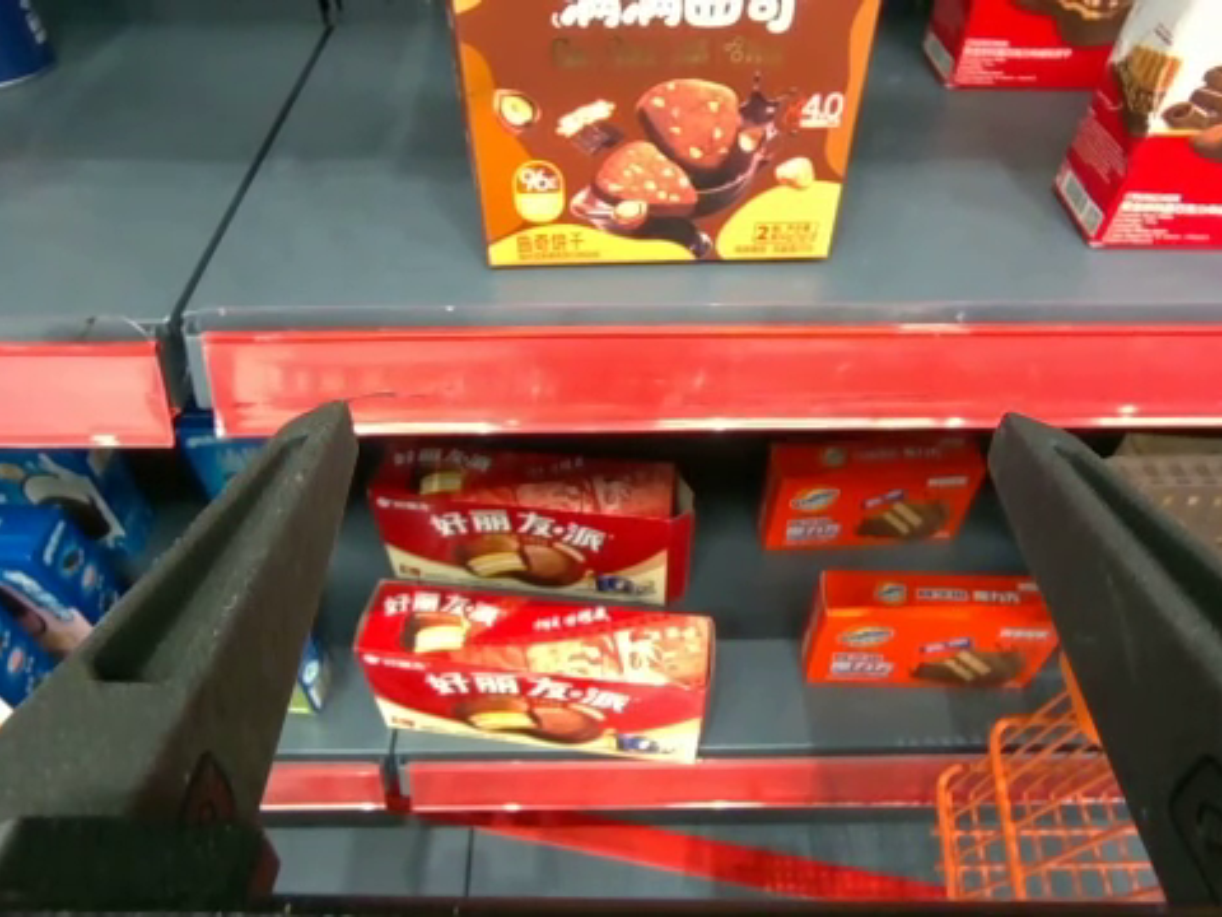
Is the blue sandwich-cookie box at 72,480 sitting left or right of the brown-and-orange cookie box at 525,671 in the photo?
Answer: Left
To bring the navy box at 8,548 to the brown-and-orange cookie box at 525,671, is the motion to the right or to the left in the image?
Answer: Right
